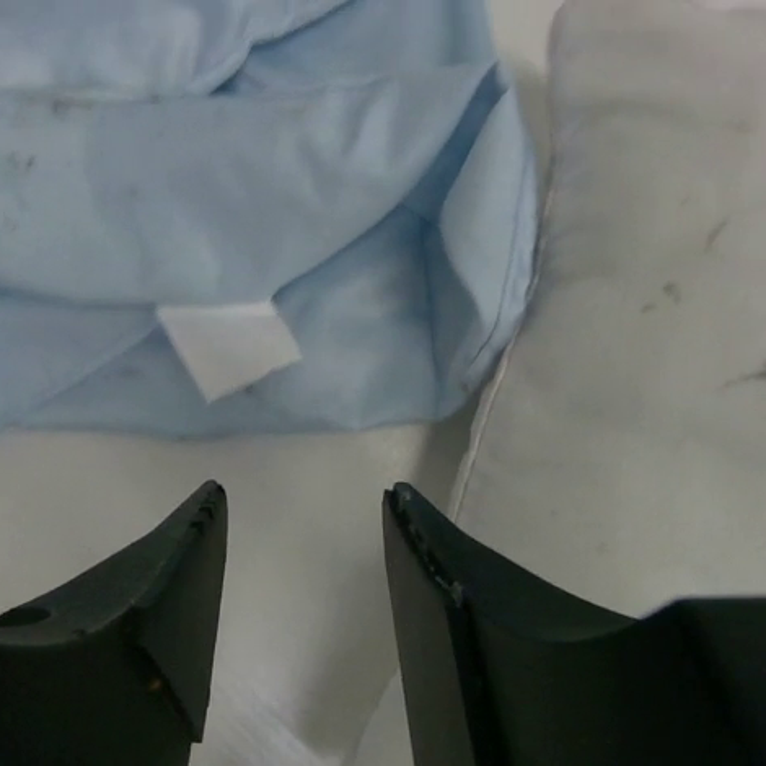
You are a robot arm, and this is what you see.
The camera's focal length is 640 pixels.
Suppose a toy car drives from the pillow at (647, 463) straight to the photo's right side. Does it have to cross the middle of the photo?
No.

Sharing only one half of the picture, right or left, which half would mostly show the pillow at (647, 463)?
Right.

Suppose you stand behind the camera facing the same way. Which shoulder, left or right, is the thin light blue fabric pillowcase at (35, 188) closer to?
Left.

